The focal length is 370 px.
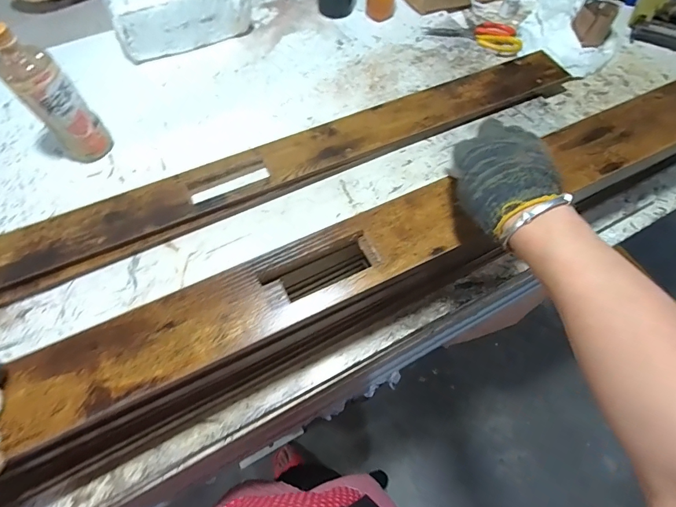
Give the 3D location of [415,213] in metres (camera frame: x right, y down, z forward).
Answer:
(0.088, -0.046, 0.426)

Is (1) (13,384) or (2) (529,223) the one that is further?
(1) (13,384)

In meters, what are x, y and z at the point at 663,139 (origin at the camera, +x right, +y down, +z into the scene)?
(0.417, -0.146, 0.480)

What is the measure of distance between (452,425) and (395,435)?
0.673ft

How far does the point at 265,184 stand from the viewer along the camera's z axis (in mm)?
569

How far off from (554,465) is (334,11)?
1.339 meters

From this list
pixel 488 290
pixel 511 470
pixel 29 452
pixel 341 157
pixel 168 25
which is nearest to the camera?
pixel 29 452

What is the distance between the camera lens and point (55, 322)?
0.495 metres

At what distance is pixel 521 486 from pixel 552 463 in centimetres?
11.9

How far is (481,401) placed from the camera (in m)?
1.298

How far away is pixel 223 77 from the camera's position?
71.3 cm

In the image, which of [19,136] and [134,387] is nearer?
[134,387]

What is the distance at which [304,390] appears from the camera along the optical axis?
45.3 centimetres

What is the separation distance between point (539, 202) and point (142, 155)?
0.594m

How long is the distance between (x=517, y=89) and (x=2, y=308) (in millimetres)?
868

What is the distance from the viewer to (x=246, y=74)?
2.356ft

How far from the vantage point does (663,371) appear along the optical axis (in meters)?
0.206

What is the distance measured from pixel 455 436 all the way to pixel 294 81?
1.177 m

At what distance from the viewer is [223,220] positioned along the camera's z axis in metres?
0.560

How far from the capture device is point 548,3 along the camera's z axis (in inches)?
32.80

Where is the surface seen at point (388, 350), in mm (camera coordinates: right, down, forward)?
(65, 125, 484)

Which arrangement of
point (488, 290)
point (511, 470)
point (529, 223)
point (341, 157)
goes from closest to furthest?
point (529, 223) < point (488, 290) < point (341, 157) < point (511, 470)
